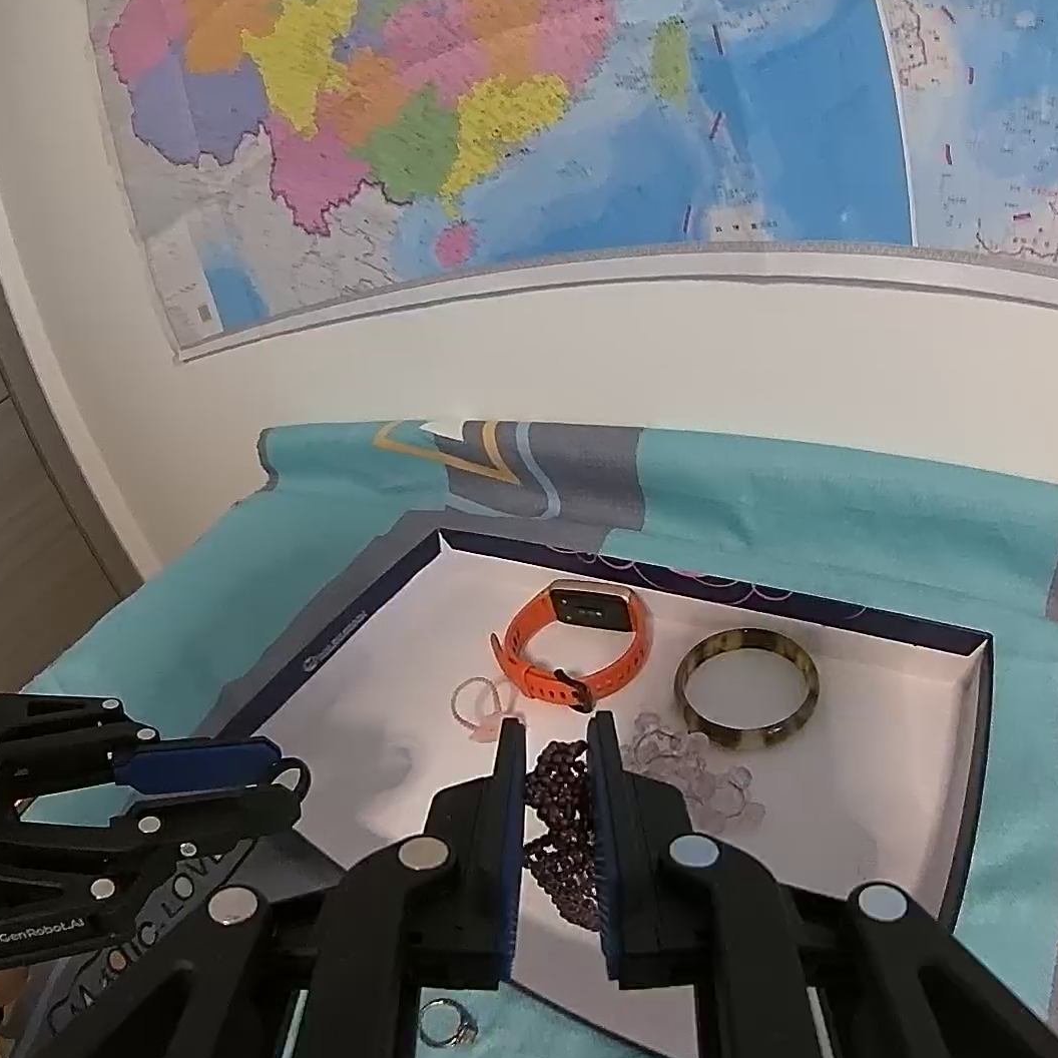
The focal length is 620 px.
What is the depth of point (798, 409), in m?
0.311
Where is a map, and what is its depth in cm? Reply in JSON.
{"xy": [356, 97], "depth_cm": 31.0}
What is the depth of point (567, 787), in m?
0.122
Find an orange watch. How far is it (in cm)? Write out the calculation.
Pixel: (584, 603)
Opposite edges: (523, 692), (633, 593)
Apparent size = √((633 - 523)² + (692 - 593)²) = 148 px
Physical size ≈ 6.8 cm
Depth = focal length × physical size / apparent size = 620 × 6.8 / 148 = 28.5 cm
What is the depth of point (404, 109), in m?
0.303
